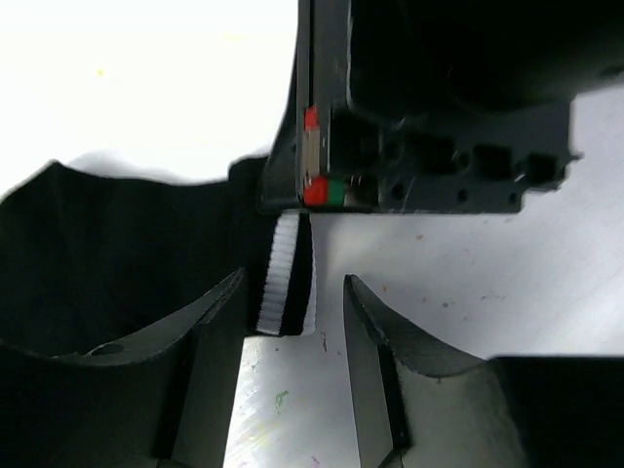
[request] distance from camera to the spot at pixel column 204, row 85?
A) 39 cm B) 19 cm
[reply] B)
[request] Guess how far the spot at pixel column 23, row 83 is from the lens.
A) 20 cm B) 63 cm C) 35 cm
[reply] A)
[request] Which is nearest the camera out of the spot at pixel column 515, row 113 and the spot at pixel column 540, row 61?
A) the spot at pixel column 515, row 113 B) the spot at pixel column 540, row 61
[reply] B)
